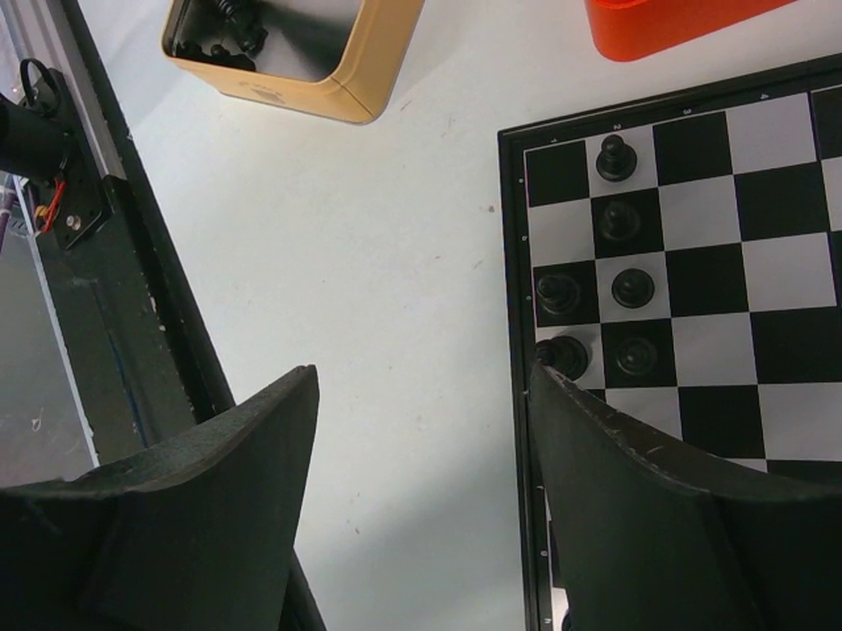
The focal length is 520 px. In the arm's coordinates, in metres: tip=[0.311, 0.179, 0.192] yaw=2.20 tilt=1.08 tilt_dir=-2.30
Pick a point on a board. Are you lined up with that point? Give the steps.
Board: at (770, 271)
Where the gripper would land, going straight down: (536, 386)
Offset right in the image ≈ 0.121 m
Offset up in the image ≈ 0.054 m
Image right, in the arm's axes = (cos(yaw), sin(yaw)) = (cos(2.20), sin(2.20)) = (-0.589, 0.808)
Image up, in the arm's axes = (-sin(yaw), cos(yaw)) = (-0.808, -0.589)
Move = offset right · image right + offset up · image up = 0.121 · (-0.589, 0.808) + 0.054 · (-0.808, -0.589) = (-0.115, 0.066) m
New position = tip + move = (0.311, 0.179) + (-0.115, 0.066) = (0.196, 0.245) m
Length of the move = √((-0.115)² + 0.066²) = 0.133 m
Lined up (within 0.02 m)? 0.133 ≥ 0.02, so no
